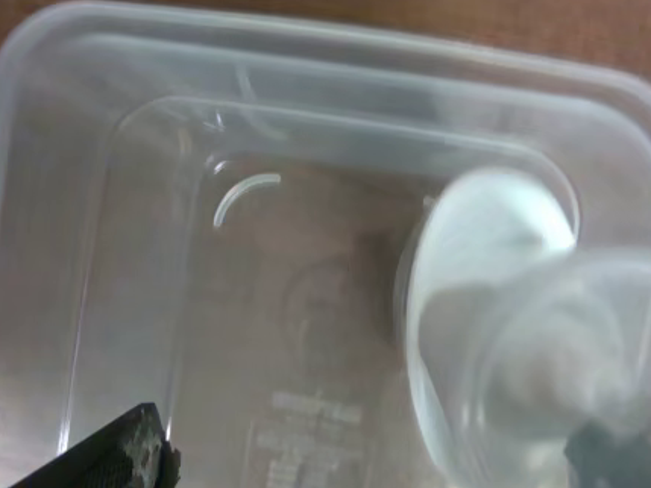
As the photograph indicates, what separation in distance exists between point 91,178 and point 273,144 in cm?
7.5

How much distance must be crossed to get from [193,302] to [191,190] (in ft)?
0.145

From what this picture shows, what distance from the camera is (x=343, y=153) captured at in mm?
189

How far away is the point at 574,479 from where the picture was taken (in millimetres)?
86

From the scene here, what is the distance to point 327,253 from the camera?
0.191 metres

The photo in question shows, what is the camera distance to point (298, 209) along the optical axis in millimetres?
191

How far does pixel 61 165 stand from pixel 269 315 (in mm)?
103

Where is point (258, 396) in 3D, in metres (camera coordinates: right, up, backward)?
(-0.026, -0.060, -0.194)

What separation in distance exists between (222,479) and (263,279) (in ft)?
0.270

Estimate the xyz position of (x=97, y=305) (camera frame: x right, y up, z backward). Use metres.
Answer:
(-0.091, -0.025, -0.200)

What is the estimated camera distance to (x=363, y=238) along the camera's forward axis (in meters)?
0.189

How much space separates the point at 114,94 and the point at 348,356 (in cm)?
13.8

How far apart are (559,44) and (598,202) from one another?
61mm

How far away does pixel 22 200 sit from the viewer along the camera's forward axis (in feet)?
0.665

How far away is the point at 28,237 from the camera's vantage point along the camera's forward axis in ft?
0.665

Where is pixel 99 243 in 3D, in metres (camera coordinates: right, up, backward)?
(-0.090, 0.000, -0.200)

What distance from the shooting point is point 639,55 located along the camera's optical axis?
17.8cm

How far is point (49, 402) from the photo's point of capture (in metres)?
0.203
